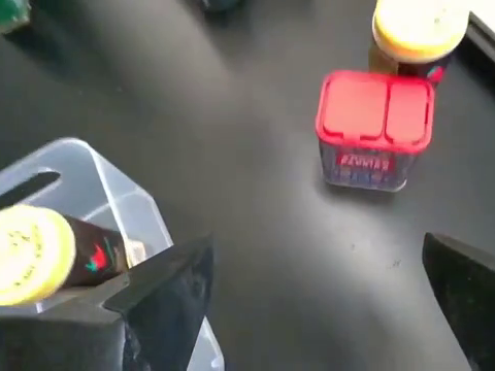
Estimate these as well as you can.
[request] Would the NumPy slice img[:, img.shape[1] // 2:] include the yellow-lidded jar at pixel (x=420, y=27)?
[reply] yes
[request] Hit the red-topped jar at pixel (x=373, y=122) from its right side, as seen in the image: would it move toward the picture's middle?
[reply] yes
